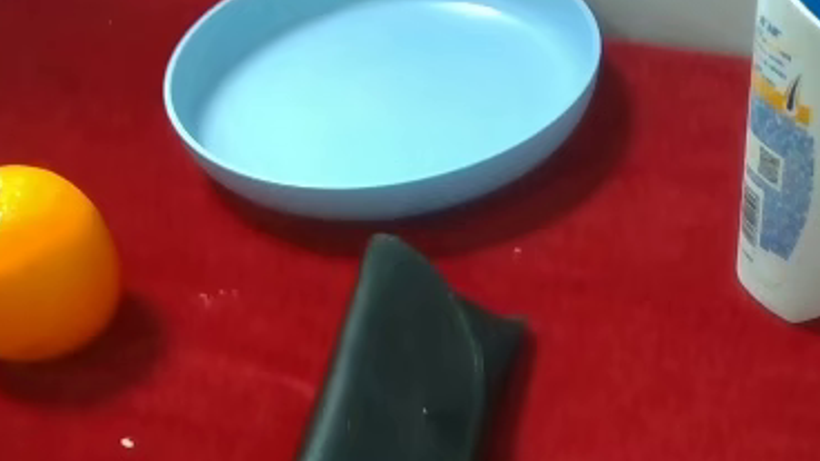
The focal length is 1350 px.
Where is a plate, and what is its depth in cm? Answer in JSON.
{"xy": [388, 83], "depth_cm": 68.0}
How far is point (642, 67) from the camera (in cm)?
67.6
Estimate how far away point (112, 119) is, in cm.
68.6
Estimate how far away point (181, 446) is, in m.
0.527
